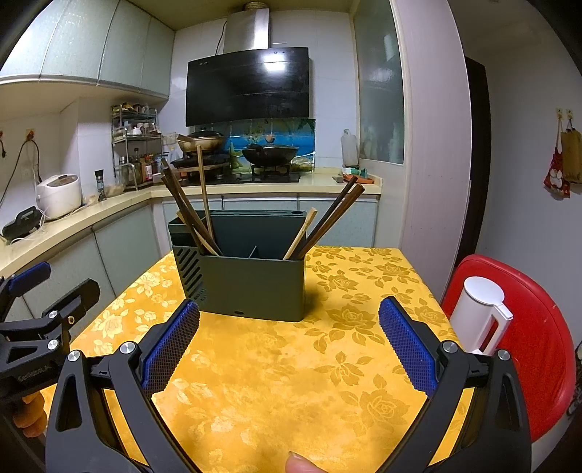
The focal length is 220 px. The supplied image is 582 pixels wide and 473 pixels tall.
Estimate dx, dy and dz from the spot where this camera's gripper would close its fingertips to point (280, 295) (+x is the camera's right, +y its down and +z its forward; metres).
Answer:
(-0.013, 0.049, 0.200)

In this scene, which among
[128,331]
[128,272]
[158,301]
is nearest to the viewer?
[128,331]

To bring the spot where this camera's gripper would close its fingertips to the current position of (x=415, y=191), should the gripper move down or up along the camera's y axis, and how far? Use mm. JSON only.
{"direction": "up", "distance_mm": 206}

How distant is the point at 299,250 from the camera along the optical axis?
303 millimetres

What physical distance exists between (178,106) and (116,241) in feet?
3.83

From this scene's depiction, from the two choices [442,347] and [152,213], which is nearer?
[442,347]

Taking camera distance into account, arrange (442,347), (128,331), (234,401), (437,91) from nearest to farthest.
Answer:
(442,347) < (234,401) < (128,331) < (437,91)

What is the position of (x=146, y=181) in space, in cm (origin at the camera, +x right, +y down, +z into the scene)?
(-97.4, -39.5, 127.1)

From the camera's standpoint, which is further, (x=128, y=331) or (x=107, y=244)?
(x=107, y=244)

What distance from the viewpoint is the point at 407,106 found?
601 mm

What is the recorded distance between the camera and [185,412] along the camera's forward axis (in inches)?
7.17

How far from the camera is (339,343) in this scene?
29.8 cm

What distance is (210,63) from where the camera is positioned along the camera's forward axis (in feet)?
3.65

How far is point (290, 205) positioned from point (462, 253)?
1768 millimetres

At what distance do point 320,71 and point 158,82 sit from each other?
118.1 centimetres

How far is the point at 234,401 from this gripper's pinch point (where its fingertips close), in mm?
187

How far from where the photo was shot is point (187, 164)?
44.04 inches

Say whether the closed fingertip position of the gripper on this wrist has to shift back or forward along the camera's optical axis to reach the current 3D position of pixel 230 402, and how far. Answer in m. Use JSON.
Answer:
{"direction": "forward", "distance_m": 0.077}

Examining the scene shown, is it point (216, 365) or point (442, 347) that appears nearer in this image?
point (442, 347)

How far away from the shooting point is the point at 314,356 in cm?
27.8

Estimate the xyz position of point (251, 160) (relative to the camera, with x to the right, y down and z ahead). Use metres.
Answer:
(-0.206, -0.433, 1.173)

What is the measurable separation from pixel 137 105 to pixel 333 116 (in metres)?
1.38

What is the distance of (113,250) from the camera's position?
2.548ft

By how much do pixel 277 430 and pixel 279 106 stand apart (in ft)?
4.88

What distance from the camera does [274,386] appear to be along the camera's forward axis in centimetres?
23.2

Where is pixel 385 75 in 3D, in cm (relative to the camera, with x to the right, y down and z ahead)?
(44.3, -74.9, 75.6)

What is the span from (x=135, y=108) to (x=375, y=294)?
5.546ft
